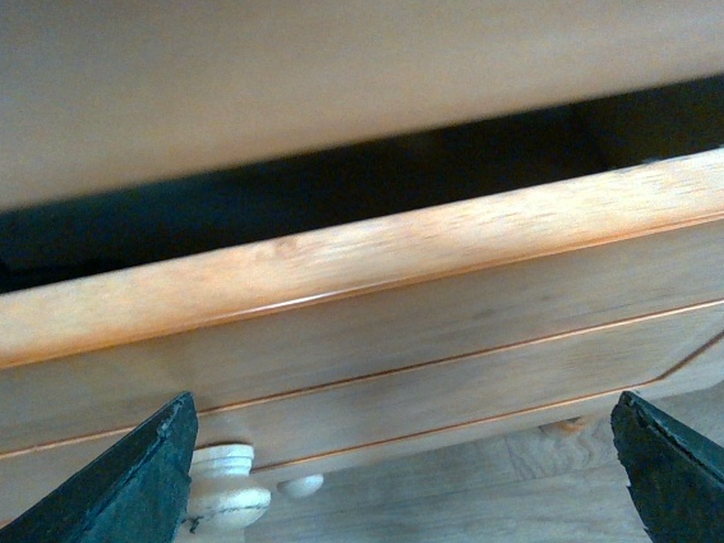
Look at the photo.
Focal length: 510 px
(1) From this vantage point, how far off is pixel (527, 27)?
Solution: ~7.4 cm
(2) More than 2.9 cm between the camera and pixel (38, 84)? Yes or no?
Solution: yes
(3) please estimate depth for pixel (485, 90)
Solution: ~8.1 cm
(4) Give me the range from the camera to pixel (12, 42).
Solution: ~6.1 cm
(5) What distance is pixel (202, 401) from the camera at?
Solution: ~9.9 cm
